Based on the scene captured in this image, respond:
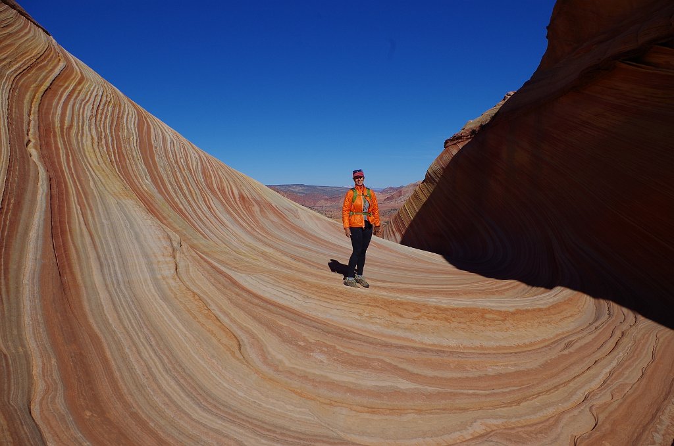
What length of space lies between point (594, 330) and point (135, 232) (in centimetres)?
463

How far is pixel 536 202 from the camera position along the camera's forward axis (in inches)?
267

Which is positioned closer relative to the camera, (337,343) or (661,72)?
(337,343)

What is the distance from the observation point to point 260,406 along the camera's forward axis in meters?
2.07

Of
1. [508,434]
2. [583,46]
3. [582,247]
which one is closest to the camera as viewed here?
[508,434]

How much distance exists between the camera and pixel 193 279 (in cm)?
326

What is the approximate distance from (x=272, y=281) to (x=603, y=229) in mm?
4690

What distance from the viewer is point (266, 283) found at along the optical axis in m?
3.58

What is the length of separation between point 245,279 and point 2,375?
1.88 metres

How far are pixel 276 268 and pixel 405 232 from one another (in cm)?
951

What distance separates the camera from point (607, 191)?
5.09m

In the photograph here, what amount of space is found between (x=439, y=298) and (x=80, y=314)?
3.21m

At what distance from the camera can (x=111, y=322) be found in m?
2.52

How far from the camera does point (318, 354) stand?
2.59m

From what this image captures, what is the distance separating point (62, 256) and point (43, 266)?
0.19 meters

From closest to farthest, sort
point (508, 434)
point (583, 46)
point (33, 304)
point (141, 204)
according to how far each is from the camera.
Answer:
point (508, 434) < point (33, 304) < point (141, 204) < point (583, 46)

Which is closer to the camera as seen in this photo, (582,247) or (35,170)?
(35,170)

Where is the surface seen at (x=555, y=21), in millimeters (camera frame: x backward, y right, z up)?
(-7438, 4621, 4259)

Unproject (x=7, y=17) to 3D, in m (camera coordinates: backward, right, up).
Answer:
(-4.71, -4.40, 2.75)

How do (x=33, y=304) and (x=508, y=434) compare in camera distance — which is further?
(x=33, y=304)

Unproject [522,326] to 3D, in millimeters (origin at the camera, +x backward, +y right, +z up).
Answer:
(-3385, 1780, -996)

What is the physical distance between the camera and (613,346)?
303 centimetres

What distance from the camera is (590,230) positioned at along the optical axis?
17.0ft
